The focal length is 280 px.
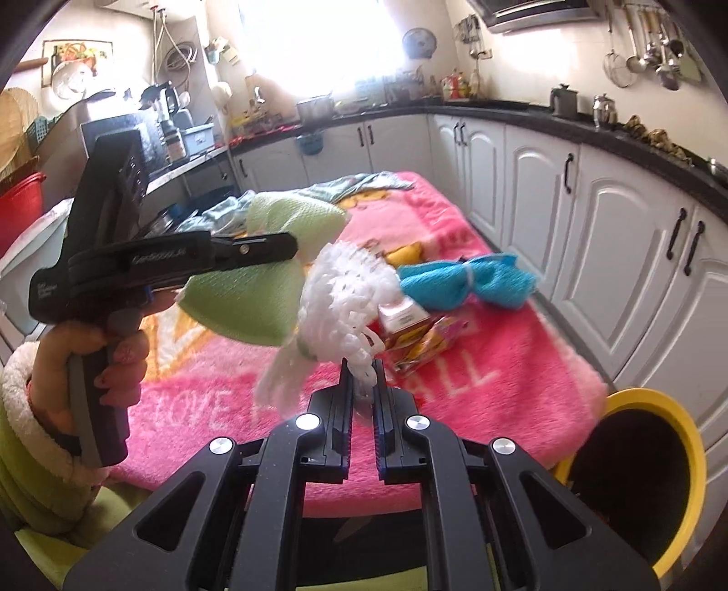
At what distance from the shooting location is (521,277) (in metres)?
0.272

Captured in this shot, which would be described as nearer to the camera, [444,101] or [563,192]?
[563,192]

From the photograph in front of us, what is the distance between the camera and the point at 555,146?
1.986ft

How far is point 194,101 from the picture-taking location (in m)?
1.303

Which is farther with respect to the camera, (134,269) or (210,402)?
(210,402)

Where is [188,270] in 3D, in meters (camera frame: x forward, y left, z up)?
(0.114, 0.083, 0.014)

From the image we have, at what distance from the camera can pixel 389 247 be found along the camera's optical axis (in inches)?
17.40

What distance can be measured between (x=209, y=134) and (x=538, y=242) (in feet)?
5.779

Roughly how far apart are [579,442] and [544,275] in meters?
0.899

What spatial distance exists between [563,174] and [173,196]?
6.330ft

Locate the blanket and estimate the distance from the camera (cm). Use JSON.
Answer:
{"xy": [478, 346], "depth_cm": 26.7}

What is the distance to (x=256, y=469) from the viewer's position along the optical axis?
0.210 ft

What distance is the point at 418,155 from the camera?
1.634m

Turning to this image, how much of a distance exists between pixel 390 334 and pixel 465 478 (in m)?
0.208

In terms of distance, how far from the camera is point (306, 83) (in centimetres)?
160.2

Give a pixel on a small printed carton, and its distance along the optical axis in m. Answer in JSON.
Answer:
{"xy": [410, 332], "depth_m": 0.268}

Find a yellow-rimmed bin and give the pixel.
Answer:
(646, 473)

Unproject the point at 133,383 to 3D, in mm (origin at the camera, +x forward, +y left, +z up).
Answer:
(124, 143, -53)

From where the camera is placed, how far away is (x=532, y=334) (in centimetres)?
25.3

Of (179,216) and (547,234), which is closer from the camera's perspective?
(547,234)
